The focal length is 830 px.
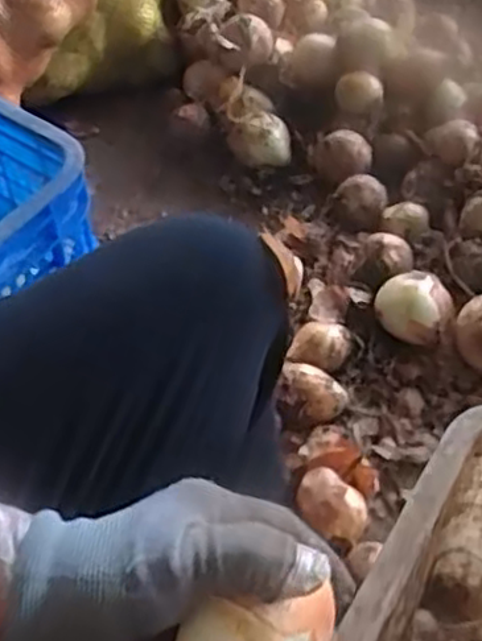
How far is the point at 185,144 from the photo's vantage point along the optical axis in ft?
3.62

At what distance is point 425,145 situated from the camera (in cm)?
100.3

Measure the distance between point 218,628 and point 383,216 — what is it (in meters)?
0.68

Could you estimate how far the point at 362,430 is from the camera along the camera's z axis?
0.84 m

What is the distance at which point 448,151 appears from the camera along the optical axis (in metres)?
0.99

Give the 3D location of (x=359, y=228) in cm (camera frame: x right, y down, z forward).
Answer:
(14.2, -11.0, 97.5)

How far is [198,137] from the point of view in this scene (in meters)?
1.09

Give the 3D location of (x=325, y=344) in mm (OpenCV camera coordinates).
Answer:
(88, 24, 864)

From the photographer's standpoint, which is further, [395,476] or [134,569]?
[395,476]

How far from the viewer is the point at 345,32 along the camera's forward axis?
3.599 ft

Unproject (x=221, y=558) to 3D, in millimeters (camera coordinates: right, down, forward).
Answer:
(-8, 98, 363)

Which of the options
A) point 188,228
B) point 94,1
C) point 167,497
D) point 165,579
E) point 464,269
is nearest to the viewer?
point 165,579

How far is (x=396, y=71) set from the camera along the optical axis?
3.459ft

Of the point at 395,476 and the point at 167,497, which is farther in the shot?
the point at 395,476

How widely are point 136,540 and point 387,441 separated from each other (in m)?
0.50

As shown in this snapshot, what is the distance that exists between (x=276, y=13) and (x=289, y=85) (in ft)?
0.51

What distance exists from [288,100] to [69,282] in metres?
0.69

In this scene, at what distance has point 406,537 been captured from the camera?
1.576 feet

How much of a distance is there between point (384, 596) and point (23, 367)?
235 mm

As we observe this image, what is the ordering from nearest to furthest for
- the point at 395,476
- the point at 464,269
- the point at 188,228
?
the point at 188,228 → the point at 395,476 → the point at 464,269

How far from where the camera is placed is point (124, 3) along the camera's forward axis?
1.11 m

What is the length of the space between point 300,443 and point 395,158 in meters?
0.40
